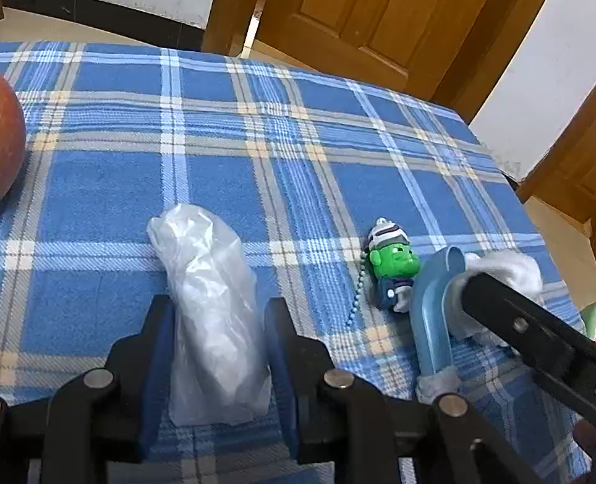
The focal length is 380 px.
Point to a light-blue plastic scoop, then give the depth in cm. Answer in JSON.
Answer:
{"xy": [429, 314], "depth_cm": 15.4}

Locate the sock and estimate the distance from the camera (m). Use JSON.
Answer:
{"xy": [513, 274], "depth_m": 0.157}

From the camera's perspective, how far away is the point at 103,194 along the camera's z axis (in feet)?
0.487

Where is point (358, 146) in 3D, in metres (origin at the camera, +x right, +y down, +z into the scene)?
(0.041, -0.062, 0.243)

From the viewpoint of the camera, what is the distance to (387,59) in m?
1.352

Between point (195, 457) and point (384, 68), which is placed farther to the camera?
point (384, 68)

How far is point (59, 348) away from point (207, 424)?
0.056 meters

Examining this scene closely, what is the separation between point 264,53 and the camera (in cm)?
142.8

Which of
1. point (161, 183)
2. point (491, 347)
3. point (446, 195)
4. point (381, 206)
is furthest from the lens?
point (446, 195)

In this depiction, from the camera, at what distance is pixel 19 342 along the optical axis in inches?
3.95

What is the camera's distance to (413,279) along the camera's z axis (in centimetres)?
17.4

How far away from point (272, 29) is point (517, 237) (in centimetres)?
147.2

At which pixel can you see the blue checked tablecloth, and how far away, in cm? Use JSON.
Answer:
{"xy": [118, 184], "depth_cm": 15.4}

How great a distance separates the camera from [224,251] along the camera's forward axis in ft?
0.388

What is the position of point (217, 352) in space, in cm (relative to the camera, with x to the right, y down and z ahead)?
(-2.1, 3.0, 9.8)

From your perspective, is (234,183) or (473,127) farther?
(473,127)

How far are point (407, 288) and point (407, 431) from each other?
0.332 feet

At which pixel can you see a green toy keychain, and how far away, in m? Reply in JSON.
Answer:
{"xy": [393, 262], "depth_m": 0.172}

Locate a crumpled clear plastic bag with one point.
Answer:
(214, 327)

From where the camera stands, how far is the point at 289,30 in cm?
139.5

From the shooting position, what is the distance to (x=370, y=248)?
18.2 centimetres

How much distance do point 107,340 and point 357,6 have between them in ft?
4.905
